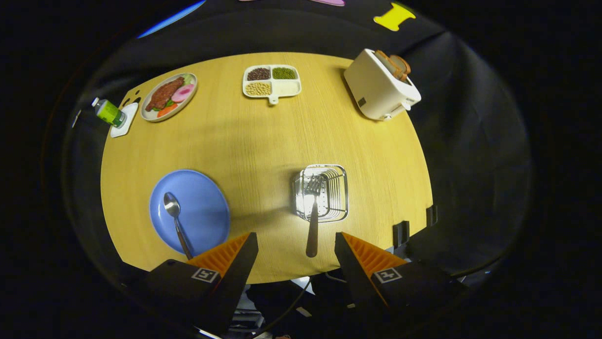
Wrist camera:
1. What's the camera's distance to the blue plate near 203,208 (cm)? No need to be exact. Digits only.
28
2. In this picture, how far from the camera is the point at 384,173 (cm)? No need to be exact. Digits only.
40
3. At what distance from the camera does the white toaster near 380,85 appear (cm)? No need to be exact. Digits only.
30
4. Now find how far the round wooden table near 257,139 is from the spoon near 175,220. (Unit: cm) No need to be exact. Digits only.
29
